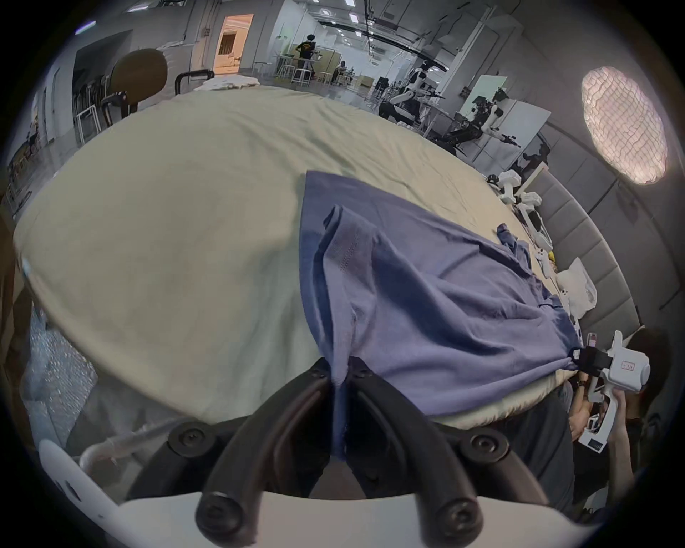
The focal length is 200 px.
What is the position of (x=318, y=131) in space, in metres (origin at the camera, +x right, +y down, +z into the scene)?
(-0.056, -0.322, 0.378)

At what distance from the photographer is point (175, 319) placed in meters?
0.112

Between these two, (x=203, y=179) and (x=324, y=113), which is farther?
(x=324, y=113)

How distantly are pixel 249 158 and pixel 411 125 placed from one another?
13.129ft

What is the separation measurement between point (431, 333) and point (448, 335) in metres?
0.021

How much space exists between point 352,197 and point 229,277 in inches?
7.02

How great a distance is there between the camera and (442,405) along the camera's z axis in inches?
5.20

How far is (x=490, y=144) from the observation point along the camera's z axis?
2329mm

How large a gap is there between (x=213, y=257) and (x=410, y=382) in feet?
0.634

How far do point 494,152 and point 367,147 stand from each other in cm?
338.7

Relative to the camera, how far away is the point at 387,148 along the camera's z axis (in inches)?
17.88

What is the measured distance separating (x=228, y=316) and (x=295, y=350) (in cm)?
5.5

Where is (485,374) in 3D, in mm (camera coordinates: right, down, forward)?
(148, 104, 160)

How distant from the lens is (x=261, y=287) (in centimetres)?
15.2

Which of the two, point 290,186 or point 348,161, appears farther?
point 348,161

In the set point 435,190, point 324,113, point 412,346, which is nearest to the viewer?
point 412,346

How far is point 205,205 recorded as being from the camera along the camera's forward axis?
17.4 cm

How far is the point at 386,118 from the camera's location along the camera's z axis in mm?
2990

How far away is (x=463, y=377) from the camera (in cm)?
15.5

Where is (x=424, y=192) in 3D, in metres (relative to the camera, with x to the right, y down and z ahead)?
(0.162, -0.165, 0.364)

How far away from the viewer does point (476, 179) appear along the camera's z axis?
742 millimetres

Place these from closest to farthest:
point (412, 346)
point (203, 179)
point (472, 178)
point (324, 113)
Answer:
point (412, 346) → point (203, 179) → point (324, 113) → point (472, 178)
